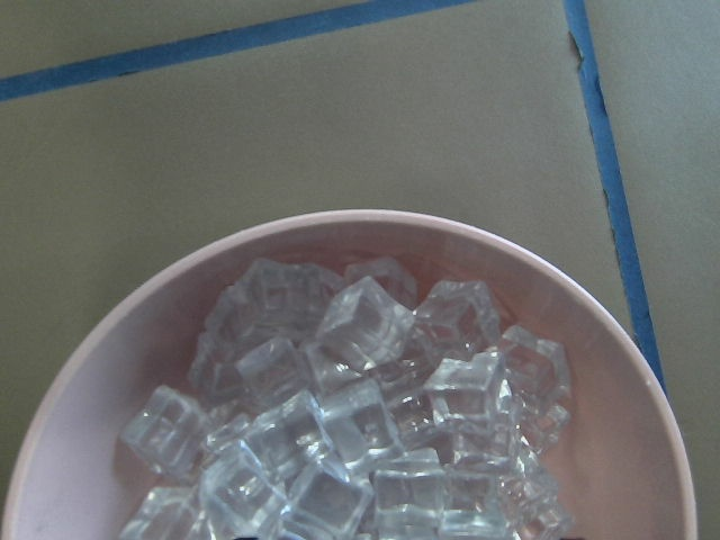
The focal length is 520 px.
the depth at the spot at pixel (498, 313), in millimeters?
Estimated at 193 mm.

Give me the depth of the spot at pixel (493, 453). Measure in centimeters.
It's 18.9 cm away.

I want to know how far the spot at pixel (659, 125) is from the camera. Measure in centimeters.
Close to 25.4 cm.

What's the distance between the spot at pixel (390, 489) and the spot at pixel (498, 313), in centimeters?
7.4 cm

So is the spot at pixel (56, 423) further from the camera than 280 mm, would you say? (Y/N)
N

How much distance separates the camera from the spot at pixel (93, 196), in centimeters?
23.8 cm or so.

